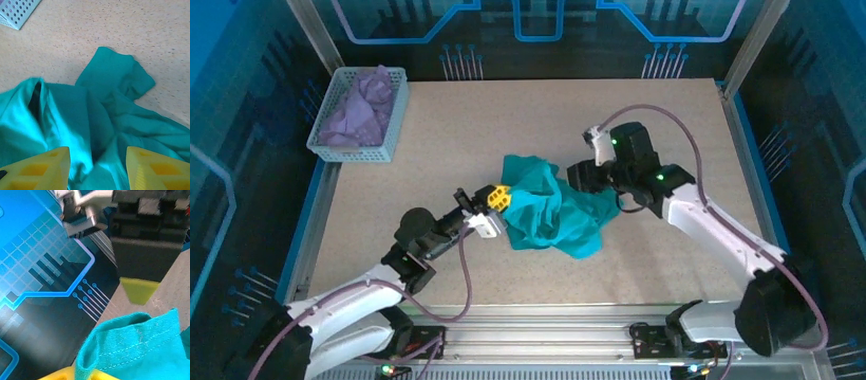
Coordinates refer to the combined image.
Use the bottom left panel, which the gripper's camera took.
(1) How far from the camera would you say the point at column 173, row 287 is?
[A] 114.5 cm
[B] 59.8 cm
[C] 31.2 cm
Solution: B
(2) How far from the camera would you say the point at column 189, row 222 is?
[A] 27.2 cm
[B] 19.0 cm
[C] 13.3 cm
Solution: B
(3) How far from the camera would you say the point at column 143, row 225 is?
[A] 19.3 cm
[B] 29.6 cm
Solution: A
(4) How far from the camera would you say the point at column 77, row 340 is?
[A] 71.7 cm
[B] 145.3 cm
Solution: A
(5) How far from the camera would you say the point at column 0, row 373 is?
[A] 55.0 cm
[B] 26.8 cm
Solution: A
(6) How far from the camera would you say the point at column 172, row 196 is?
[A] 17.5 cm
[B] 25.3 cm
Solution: A
